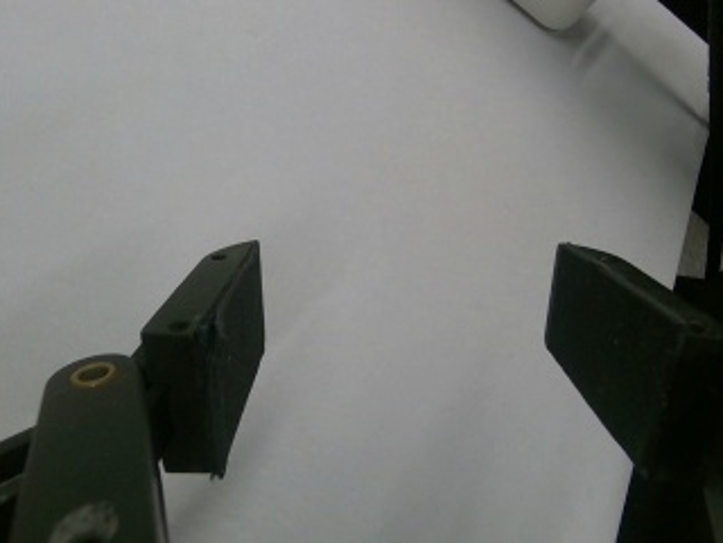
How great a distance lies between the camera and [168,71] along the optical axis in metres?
0.199

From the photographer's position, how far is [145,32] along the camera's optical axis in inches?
7.98

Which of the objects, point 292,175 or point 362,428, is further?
point 292,175

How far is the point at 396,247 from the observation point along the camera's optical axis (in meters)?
0.206

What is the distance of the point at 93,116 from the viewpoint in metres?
0.176

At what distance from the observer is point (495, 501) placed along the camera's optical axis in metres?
0.174

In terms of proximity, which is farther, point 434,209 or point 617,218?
point 617,218

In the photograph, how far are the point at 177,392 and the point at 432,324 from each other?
0.137 metres

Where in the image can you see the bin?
(556, 7)

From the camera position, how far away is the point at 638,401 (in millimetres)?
82

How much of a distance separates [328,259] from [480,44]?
0.197 meters

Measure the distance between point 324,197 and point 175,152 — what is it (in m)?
0.060

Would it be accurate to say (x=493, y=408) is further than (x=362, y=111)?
No

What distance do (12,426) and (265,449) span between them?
68mm

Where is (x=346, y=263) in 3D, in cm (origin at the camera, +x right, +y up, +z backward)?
(-0.6, 0.3, -19.3)

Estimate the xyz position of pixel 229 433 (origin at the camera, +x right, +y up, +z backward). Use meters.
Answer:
(-0.022, -0.027, -0.081)

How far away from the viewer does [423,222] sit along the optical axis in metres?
0.219

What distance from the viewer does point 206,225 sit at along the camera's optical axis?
0.576 ft
